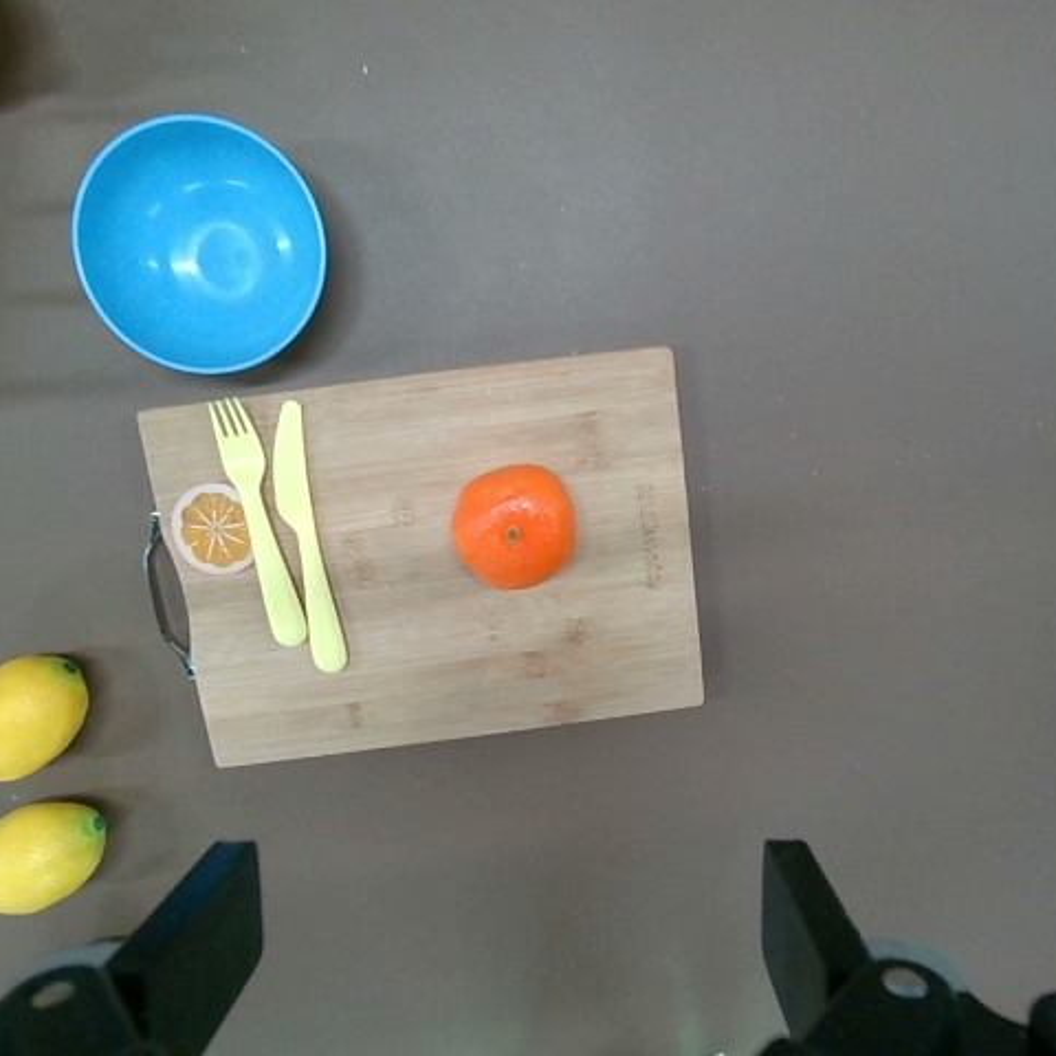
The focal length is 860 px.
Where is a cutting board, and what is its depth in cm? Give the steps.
Location: (456, 658)
Edge pixels: (183, 588), (688, 525)
Size in the image = √((688 - 183)² + (588 - 525)²) = 509 px
Actual size ≈ 32.1 cm
Depth = focal length × actual size / size in the image = 860 × 32.1 / 509 = 54.2 cm
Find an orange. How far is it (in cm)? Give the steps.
Location: (513, 515)
Edge pixels: (514, 465), (514, 588)
Size in the image = 588 - 465 = 123 px
Actual size ≈ 7.2 cm
Depth = focal length × actual size / size in the image = 860 × 7.2 / 123 = 50.3 cm
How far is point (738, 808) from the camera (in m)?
0.600
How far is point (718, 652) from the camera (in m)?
0.577
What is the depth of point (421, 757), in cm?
57.9
